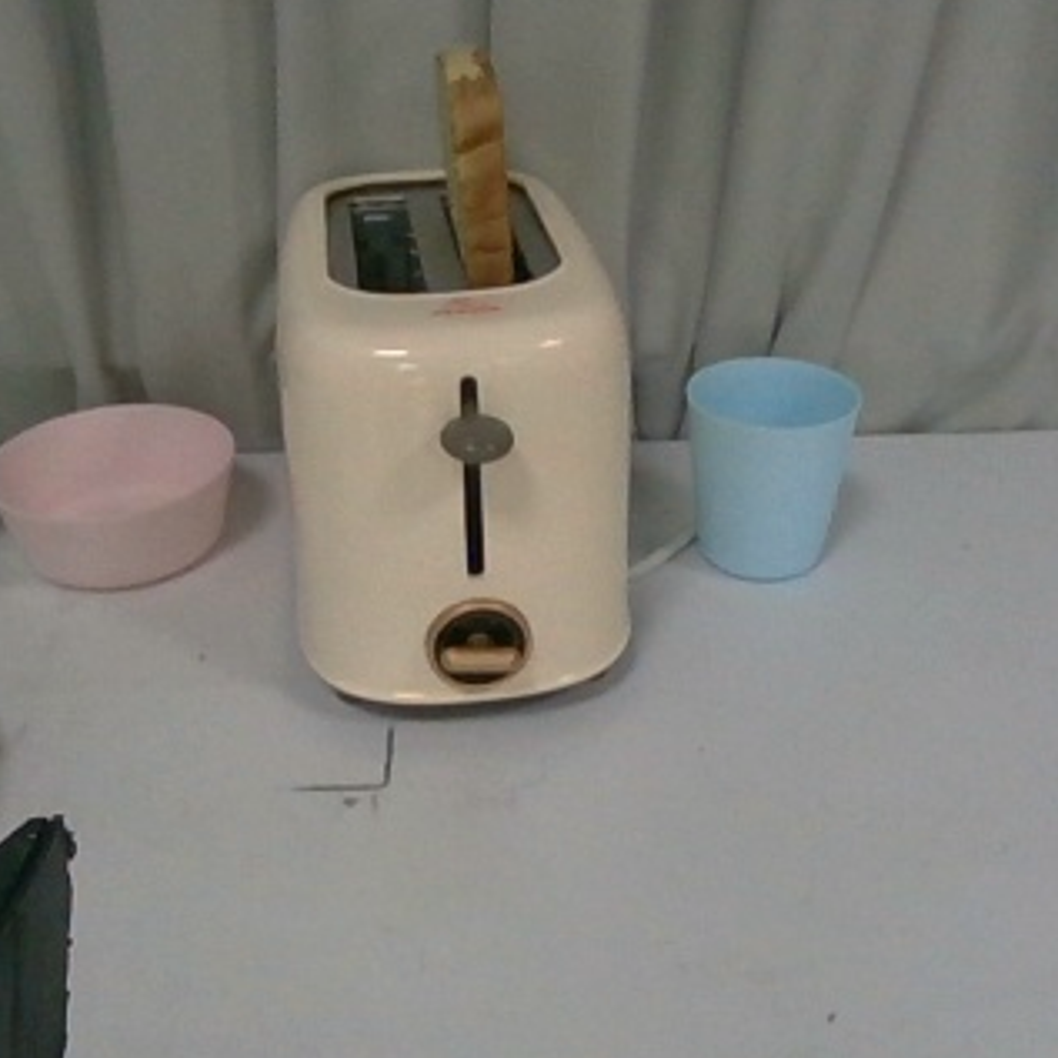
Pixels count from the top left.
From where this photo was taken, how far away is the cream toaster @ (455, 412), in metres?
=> 0.457 metres
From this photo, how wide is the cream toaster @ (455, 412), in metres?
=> 0.126 metres
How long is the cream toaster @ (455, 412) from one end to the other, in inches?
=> 7.7 inches
